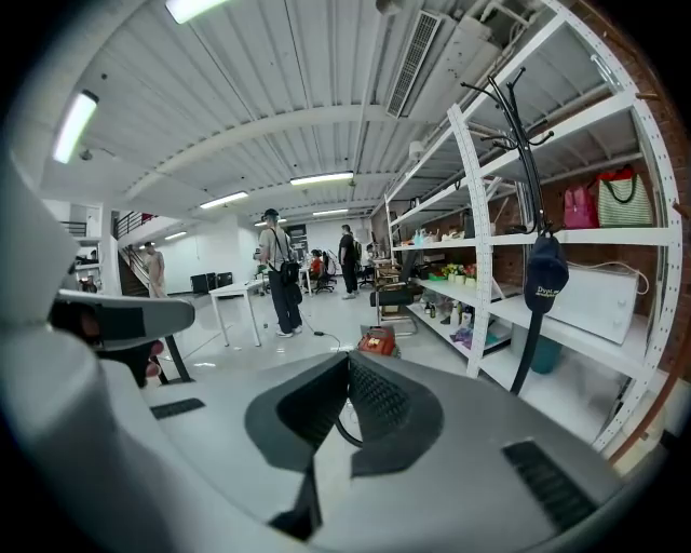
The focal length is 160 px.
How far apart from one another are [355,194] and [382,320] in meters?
4.283

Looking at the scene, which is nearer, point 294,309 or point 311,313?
point 294,309

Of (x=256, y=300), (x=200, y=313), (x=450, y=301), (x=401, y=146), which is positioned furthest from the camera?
(x=256, y=300)

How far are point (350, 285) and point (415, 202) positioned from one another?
101.65 inches

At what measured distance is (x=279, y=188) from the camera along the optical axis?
370.9 centimetres

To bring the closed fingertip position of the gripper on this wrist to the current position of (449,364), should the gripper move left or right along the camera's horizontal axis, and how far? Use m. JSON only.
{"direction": "right", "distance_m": 0.909}

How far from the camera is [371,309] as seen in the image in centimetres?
288.0

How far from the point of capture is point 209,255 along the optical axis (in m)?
4.924

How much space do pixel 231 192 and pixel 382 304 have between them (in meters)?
4.392

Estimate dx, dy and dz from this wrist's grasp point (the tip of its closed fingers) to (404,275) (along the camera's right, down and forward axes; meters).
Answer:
(0.672, 0.002, 1.740)

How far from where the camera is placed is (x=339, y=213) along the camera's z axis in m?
5.712

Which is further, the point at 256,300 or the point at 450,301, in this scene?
the point at 256,300

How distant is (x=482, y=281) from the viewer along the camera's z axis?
914 mm

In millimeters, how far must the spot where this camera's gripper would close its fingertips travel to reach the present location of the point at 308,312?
3137

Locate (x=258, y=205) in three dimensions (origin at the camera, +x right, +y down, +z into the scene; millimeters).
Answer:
(-2891, -2135, 4749)

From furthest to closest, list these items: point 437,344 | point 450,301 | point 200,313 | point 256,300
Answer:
1. point 256,300
2. point 200,313
3. point 450,301
4. point 437,344

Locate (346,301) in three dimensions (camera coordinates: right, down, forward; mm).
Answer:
(-28, 674, 3547)

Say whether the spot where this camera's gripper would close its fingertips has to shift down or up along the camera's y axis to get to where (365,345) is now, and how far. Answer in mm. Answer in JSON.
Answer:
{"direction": "down", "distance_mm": 434}

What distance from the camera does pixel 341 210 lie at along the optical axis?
17.893ft

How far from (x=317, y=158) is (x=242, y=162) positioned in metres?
1.447

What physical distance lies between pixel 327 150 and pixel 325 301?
123.42 inches

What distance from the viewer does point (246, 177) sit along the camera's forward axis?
9.696 ft

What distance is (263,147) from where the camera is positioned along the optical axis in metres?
2.170

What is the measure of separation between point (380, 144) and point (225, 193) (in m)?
3.829

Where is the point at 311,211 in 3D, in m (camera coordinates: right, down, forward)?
(-1.289, -2.164, 5.623)

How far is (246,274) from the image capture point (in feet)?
17.331
